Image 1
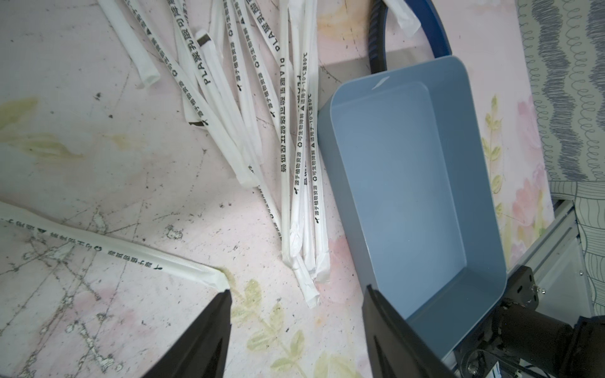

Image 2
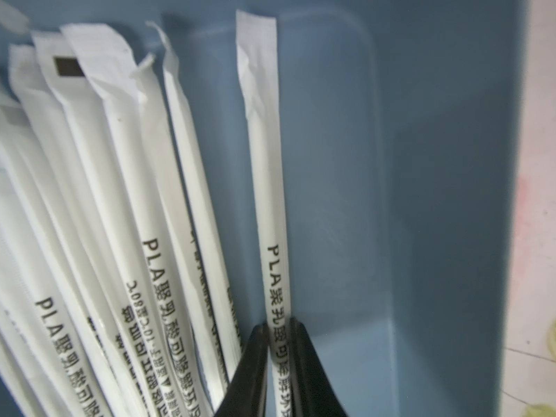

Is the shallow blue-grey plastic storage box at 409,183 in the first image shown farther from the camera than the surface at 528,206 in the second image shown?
Yes.

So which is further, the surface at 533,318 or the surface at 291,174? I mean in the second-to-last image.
The surface at 533,318.

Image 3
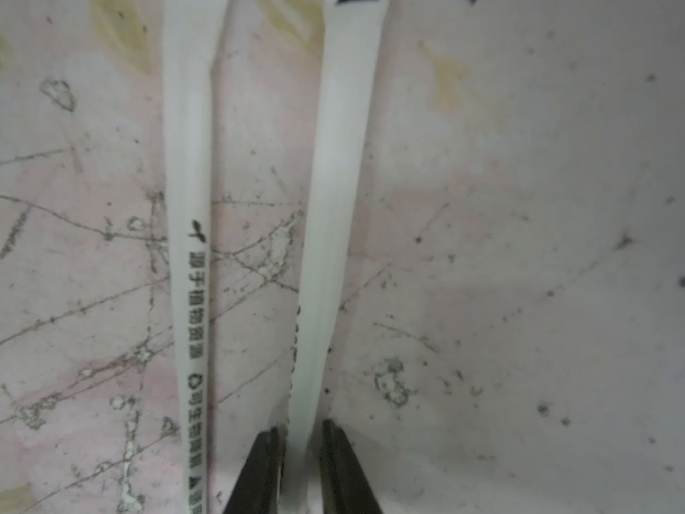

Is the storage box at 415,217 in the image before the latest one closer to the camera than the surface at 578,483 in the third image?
Yes.

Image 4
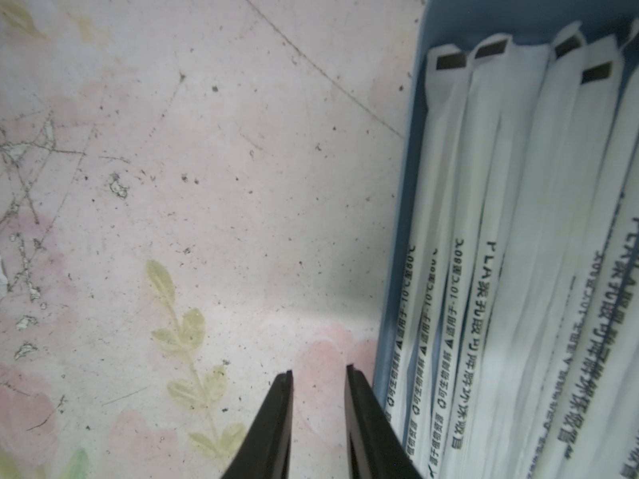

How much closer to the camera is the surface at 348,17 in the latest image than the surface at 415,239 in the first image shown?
5.4 inches.

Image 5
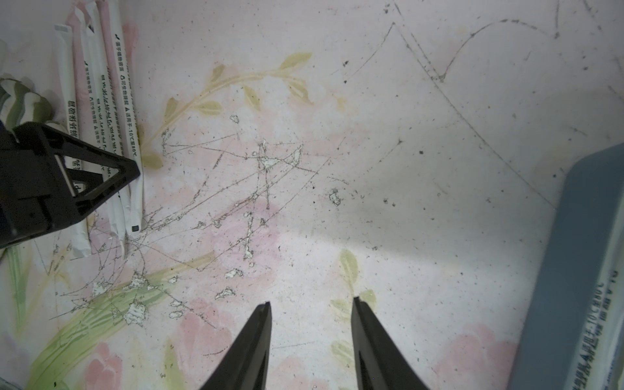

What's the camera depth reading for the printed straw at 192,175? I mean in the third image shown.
3.3 inches.

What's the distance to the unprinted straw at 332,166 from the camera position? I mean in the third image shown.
3.3 inches.

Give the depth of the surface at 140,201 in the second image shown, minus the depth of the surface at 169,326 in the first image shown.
-3.2 inches.

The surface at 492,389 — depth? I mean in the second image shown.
2.6 inches.

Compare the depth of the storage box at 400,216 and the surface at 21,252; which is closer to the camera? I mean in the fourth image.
The storage box at 400,216.

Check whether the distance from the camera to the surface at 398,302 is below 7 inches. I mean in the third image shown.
Yes.

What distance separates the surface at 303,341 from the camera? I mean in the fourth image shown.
5.5 inches.

